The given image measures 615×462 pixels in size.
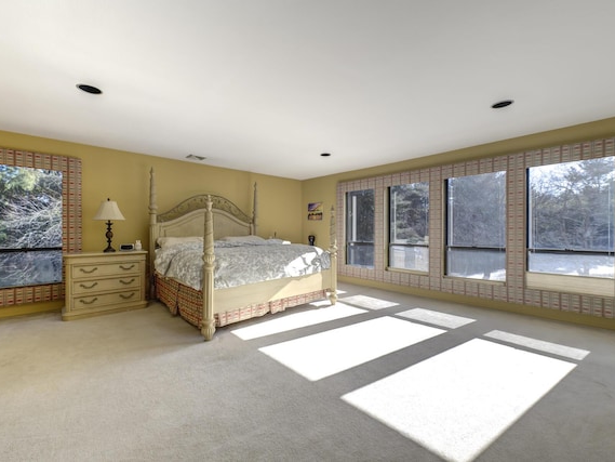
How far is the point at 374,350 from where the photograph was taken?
270 centimetres

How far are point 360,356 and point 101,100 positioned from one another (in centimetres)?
345

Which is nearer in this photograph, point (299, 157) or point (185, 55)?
point (185, 55)

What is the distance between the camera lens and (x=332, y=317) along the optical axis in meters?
3.67

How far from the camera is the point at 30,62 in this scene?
210 centimetres

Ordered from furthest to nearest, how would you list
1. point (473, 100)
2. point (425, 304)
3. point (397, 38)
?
1. point (425, 304)
2. point (473, 100)
3. point (397, 38)

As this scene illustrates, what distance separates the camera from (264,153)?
466cm

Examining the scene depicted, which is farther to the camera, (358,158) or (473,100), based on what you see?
(358,158)

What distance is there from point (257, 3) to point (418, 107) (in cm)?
199

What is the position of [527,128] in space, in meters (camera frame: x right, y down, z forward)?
(2.73, -1.27, 3.66)

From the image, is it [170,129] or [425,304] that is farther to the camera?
[425,304]

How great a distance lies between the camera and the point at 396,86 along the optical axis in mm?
2524

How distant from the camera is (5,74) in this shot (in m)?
2.25

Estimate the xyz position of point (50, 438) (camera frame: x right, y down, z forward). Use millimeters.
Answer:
(-1372, 1106, 1491)

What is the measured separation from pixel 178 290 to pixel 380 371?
100 inches

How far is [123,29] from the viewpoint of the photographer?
5.80 ft

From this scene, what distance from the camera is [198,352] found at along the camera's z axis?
262cm

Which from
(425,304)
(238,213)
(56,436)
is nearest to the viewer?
(56,436)

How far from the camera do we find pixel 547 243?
3903 mm

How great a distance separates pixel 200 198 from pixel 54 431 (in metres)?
4.12

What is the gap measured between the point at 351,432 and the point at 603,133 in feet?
14.2

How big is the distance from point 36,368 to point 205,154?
3434 mm

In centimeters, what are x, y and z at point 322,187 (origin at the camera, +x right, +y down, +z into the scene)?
(34, -100, 665)
